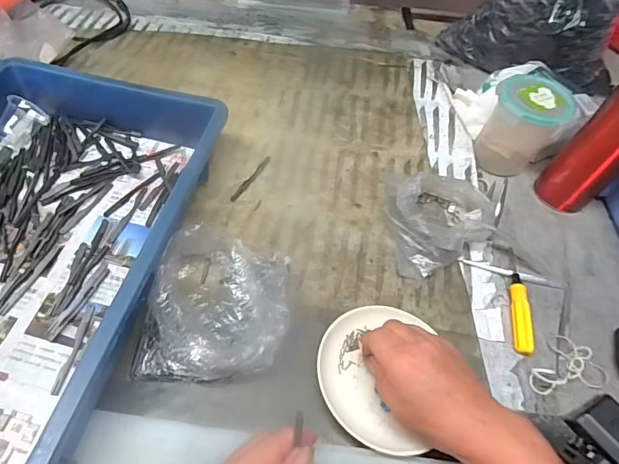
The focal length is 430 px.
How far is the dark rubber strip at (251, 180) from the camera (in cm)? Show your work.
Opposite edges: (270, 158), (230, 201)
Physical span parallel to the image plane ≈ 7.2 cm
Span in pixels = √((270 − 230)² + (201 − 158)²) = 59 px
Depth = focal length × physical span ÷ span in pixels = 430 × 7.2 ÷ 59 = 52.5 cm
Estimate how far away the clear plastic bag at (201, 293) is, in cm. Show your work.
Opposite edges: (202, 223), (202, 382)
Physical span parallel to the image plane ≈ 14.7 cm
Span in pixels = 382 − 223 = 159 px
Depth = focal length × physical span ÷ span in pixels = 430 × 14.7 ÷ 159 = 39.8 cm
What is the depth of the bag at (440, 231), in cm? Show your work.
Opposite edges: (387, 219), (494, 219)
Physical span parallel to the image plane ≈ 11.8 cm
Span in pixels = 494 − 387 = 107 px
Depth = focal length × physical span ÷ span in pixels = 430 × 11.8 ÷ 107 = 47.4 cm
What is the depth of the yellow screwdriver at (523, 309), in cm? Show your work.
Opposite edges: (517, 273), (525, 356)
Physical span parallel to the image plane ≈ 8.3 cm
Span in pixels = √((525 − 517)² + (356 − 273)²) = 83 px
Depth = focal length × physical span ÷ span in pixels = 430 × 8.3 ÷ 83 = 43.0 cm
